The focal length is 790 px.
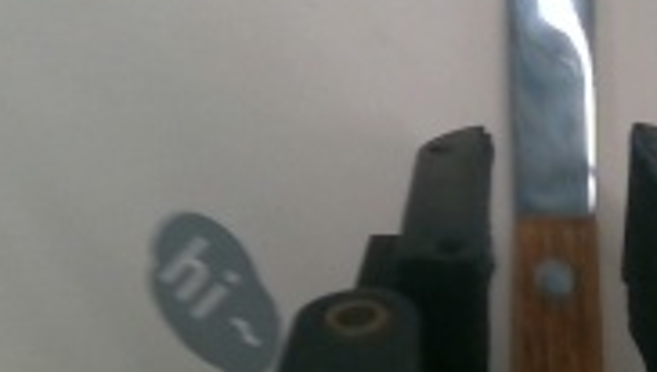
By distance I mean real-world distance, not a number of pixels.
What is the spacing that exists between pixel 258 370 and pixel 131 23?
6.9 centimetres

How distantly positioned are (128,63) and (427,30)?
0.057 meters

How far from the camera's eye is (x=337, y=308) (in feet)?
0.244

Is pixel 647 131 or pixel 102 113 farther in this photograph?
pixel 102 113

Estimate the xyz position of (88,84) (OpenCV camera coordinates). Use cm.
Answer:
(-4.4, -1.9, 15.8)

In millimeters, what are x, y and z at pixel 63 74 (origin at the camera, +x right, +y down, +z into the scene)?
(-49, -21, 160)

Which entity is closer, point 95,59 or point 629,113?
point 629,113

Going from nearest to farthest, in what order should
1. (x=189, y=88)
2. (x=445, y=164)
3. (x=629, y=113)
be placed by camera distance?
(x=445, y=164) < (x=629, y=113) < (x=189, y=88)

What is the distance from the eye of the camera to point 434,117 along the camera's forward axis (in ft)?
0.443

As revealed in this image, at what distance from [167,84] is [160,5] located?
1.6 centimetres

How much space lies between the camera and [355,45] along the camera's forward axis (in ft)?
0.464

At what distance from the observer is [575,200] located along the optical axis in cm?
10.5

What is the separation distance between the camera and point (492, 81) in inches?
5.19

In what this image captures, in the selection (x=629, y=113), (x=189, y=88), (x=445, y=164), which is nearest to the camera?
(x=445, y=164)

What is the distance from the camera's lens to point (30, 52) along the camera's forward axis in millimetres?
163

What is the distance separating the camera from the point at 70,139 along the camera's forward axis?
15.7 centimetres

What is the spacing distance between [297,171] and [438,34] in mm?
35

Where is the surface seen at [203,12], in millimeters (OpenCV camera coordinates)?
(-22, -32, 152)

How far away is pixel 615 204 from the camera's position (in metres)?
0.107

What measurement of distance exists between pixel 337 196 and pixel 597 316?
0.176ft

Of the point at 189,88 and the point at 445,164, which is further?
the point at 189,88

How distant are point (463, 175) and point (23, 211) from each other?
0.099m

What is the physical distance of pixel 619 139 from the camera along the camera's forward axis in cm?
11.3
